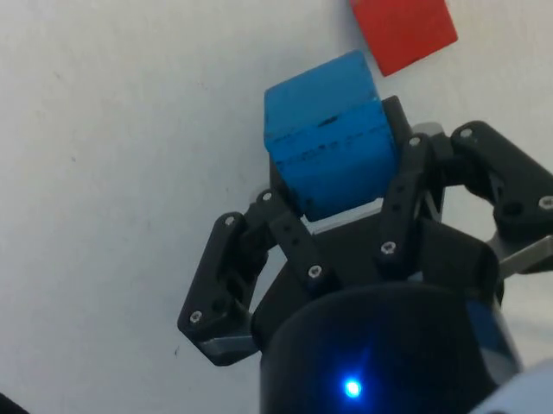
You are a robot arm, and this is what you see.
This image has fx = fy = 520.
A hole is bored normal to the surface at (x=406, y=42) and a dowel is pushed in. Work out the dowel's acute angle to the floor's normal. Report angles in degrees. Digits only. 3
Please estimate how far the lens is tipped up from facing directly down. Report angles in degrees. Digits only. 36
